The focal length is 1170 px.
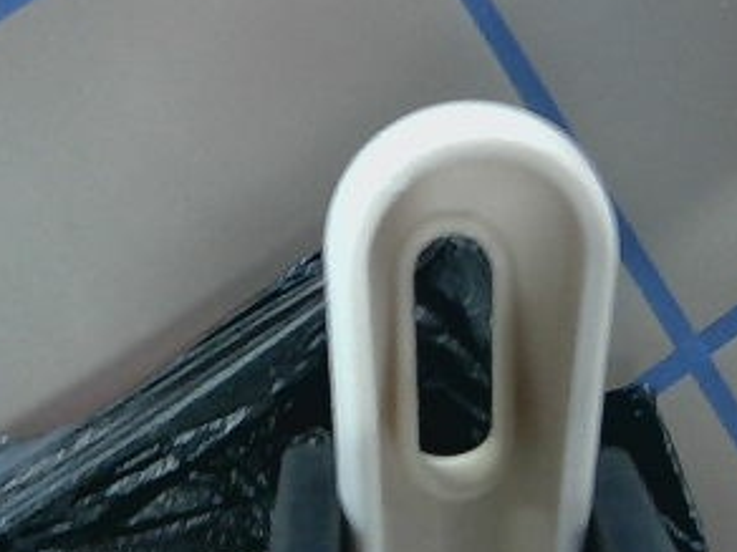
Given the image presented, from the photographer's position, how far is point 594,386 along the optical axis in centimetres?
13.9

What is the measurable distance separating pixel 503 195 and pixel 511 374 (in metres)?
0.028

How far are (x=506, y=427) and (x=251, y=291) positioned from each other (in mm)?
251

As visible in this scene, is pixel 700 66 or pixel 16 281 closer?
pixel 16 281

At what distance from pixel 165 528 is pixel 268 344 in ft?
0.216

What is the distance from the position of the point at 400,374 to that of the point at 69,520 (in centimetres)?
24.3

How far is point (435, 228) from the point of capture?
144 mm

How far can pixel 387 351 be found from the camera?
0.142 m

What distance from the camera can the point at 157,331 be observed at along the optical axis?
39.3 centimetres

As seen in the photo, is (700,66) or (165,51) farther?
(700,66)

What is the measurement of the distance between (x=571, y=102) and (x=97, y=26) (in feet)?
0.555

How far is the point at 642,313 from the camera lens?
426 millimetres

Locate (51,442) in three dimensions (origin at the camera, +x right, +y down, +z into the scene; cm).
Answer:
(-10.0, 5.2, 36.9)

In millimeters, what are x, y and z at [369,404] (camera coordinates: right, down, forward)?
(0, 15, 139)

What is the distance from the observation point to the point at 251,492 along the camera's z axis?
37.1 cm

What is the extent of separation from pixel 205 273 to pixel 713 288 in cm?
18.6

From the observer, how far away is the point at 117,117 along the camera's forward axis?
1.286 ft

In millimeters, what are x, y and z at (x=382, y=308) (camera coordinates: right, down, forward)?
(2, 4, 140)

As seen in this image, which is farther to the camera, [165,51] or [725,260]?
[725,260]

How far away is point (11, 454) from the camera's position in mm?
369

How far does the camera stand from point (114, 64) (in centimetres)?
39.2
